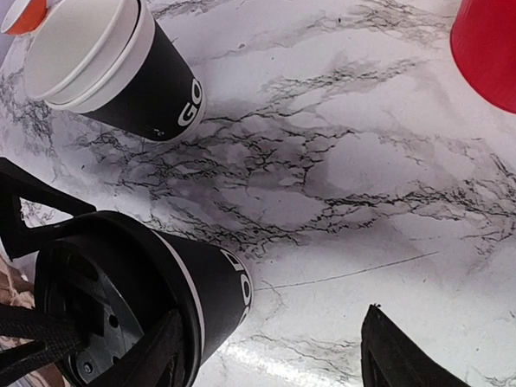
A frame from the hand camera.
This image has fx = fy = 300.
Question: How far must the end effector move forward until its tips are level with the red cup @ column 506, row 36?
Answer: 0.08 m

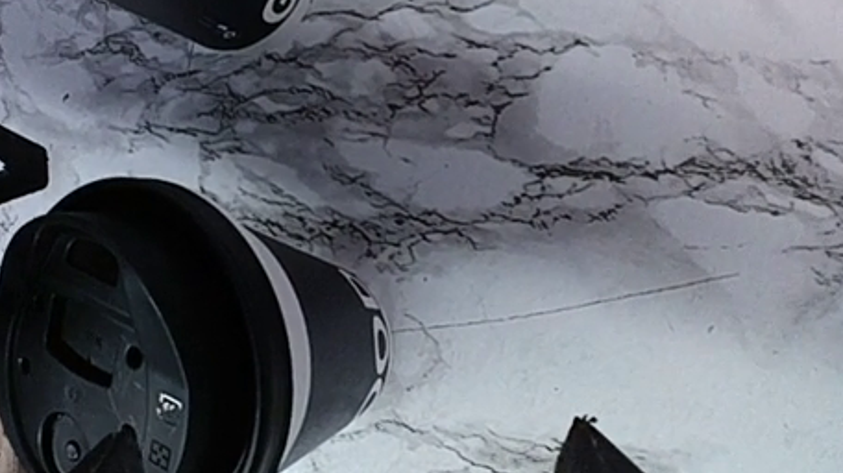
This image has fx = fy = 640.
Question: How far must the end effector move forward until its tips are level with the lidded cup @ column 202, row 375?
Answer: 0.02 m

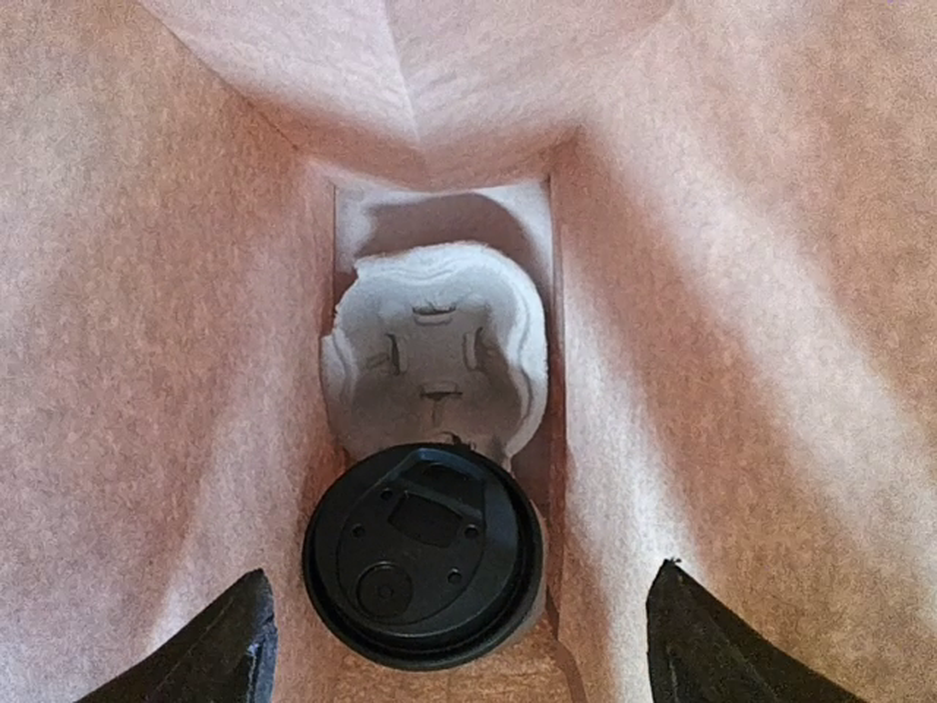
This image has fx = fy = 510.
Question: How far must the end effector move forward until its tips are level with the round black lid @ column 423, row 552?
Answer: 0.05 m

